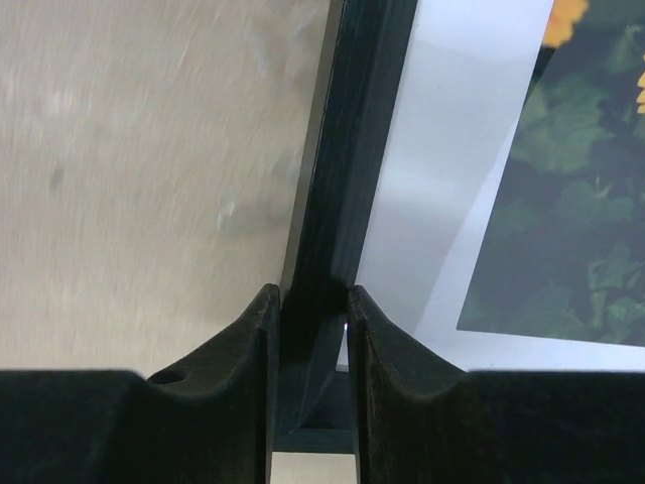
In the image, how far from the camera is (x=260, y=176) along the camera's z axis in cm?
14.7

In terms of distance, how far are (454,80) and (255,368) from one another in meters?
0.113

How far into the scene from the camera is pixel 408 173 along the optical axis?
150 mm

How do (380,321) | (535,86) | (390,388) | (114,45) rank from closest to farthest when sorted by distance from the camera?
(390,388), (380,321), (114,45), (535,86)

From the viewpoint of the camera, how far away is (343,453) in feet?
0.555

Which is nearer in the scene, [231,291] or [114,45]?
[114,45]

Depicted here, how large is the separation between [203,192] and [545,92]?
0.121 metres

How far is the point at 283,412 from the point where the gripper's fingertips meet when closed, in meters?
0.044

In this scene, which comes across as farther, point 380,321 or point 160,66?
point 160,66

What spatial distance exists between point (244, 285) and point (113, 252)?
0.149 feet

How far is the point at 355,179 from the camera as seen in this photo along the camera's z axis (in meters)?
0.139

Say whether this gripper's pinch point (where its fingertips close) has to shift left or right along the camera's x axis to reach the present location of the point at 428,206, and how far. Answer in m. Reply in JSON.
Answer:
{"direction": "right", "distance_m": 0.040}

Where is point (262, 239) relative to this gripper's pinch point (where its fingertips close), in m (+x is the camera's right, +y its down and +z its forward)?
(-0.018, -0.019, 0.004)

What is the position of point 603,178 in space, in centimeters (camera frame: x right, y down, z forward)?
(10.2, -2.3, 15.9)

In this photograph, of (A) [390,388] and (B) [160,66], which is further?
(B) [160,66]

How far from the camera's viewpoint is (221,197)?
0.482 ft

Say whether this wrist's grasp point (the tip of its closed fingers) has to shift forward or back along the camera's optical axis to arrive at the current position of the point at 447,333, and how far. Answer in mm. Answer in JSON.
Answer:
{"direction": "forward", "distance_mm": 21}

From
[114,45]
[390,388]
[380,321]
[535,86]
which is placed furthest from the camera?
[535,86]

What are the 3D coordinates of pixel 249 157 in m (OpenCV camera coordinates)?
(-0.024, -0.028, 0.145)

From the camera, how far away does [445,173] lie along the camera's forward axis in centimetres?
15.2

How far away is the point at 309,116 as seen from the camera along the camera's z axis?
0.472ft

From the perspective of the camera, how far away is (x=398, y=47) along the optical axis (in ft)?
0.436

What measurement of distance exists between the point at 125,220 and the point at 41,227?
1.03 inches

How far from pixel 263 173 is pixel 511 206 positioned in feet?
0.293

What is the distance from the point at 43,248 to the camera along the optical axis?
0.142 metres

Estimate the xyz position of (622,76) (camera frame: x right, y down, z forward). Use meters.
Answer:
(0.103, -0.057, 0.151)

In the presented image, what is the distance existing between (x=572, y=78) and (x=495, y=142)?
33 millimetres
